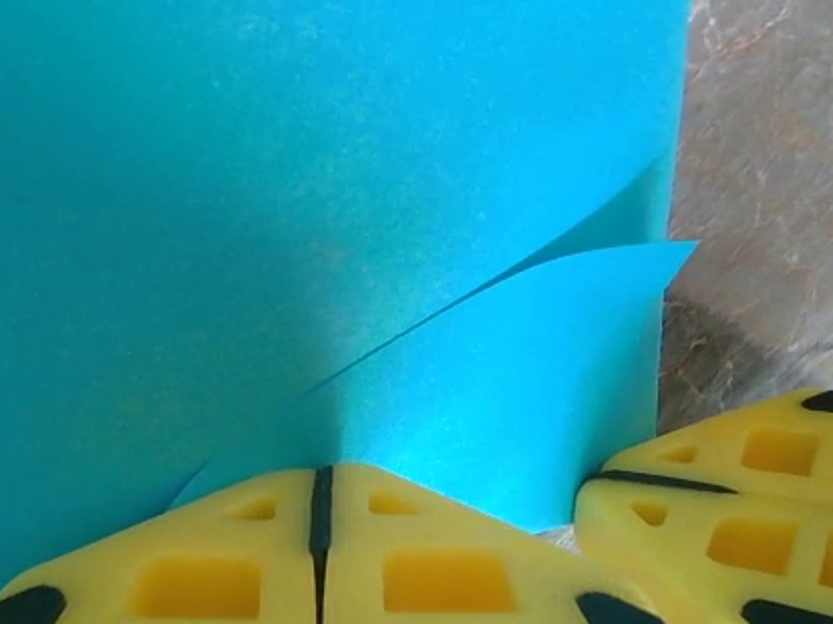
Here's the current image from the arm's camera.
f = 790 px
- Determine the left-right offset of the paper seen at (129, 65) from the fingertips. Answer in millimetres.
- left: 14 millimetres
